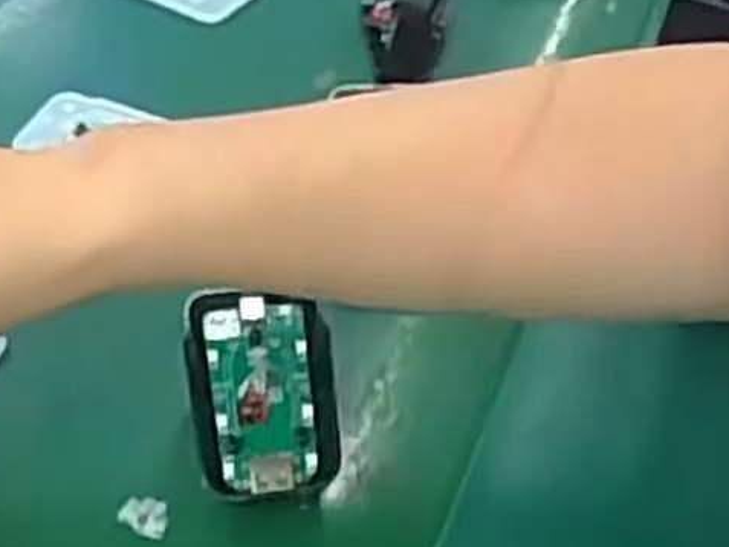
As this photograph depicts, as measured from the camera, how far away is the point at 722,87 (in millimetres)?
309

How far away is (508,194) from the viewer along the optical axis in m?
0.31

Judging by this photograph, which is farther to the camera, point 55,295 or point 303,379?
point 303,379

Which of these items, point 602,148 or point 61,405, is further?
point 61,405

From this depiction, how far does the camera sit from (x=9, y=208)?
0.30 metres

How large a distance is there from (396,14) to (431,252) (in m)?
0.24

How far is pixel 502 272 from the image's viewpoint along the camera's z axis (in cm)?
31.7

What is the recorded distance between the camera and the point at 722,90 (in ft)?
1.01

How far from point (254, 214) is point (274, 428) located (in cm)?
9.6

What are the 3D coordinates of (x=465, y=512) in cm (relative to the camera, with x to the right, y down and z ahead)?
(3.3, 7.8, 40.0)

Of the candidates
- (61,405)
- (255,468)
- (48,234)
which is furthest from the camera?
(61,405)

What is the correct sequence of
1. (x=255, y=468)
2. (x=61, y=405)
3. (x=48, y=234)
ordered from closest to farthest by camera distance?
(x=48, y=234)
(x=255, y=468)
(x=61, y=405)

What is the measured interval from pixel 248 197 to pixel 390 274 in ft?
0.14

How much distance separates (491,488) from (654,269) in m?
0.12

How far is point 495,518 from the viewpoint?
1.310 feet

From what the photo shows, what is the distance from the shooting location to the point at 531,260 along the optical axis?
1.034ft

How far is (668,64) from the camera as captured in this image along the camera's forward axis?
0.32 meters

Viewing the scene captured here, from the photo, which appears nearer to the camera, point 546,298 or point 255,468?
point 546,298

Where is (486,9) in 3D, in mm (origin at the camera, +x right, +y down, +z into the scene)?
(62, -133, 612)

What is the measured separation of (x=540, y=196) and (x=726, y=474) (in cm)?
14.5

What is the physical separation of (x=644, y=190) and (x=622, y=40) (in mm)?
388

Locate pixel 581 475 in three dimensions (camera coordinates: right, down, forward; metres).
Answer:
(0.072, 0.067, 0.405)

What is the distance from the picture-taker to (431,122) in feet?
1.01
